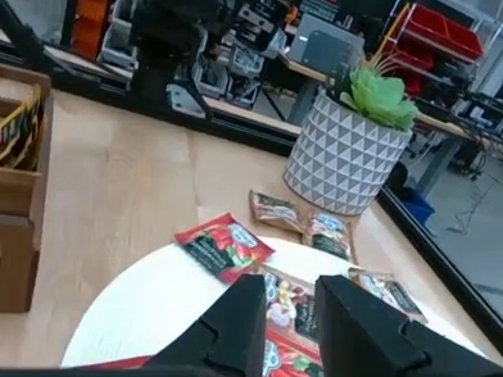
Does 20 cm of forward motion undershoot the plant pot at (345, 154), in terms of where the gripper's fingertips end up? Return a boolean.
True
Starting from the plant pot at (345, 154), which way in the image do you go to reach the red sachet at (223, 246): up or down?
down
Going by the photo, to move the red sachet at (223, 246) to where the plant pot at (345, 154) is, would you go right or left?
right
Would a 30 cm forward shift leave the gripper's fingertips beyond the red sachet at (223, 246)? Return a boolean.
True
